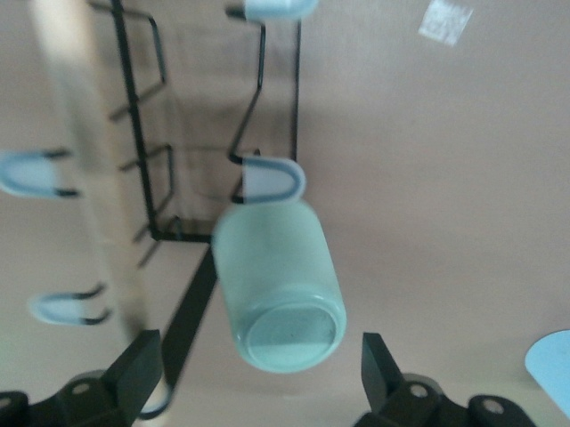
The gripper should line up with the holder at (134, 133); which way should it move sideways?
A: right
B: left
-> B
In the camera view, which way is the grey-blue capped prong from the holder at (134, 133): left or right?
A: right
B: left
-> A
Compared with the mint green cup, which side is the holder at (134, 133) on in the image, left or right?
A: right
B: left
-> B
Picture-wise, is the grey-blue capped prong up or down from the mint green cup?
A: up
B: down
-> A
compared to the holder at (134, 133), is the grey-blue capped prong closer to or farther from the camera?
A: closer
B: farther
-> A
